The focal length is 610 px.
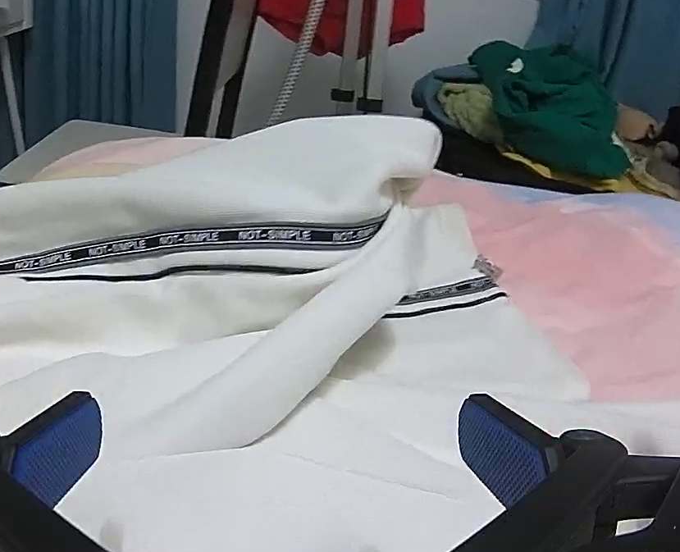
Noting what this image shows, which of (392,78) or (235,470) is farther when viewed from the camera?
(392,78)

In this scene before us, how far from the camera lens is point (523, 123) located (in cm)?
132.4

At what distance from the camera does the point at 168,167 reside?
40.8 cm

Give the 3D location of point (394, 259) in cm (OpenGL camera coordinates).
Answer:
(3.3, 1.0, -36.9)

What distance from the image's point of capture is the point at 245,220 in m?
0.39

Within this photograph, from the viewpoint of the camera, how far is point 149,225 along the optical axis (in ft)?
1.31

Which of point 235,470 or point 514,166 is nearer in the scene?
point 235,470

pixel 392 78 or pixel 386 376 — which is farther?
pixel 392 78

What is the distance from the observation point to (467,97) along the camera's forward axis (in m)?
1.52

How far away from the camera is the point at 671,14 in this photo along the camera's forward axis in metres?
1.52

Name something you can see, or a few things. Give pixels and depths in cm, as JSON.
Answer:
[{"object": "white garment", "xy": [129, 274], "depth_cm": 38.0}, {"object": "pink bedsheet", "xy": [645, 274], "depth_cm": 55.8}]

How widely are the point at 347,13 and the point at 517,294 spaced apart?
103.1 centimetres

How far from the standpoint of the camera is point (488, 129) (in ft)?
4.73

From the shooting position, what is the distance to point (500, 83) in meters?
1.37

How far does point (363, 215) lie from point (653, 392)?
0.842ft

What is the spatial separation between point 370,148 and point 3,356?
0.885 feet

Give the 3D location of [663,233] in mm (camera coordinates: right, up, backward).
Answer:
(371, 45, -626)

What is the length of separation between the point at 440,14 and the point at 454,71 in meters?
0.23
